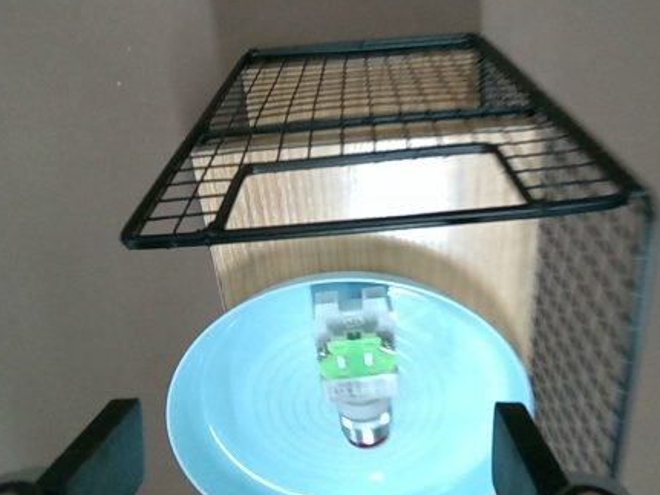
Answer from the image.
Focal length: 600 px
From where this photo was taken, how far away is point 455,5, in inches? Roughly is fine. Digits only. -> 15
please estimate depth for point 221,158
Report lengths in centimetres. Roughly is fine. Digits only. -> 25
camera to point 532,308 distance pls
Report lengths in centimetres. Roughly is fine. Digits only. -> 29
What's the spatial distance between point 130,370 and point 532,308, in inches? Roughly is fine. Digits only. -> 14
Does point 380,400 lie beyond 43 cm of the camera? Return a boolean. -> false
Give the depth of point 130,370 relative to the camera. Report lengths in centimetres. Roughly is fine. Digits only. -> 52
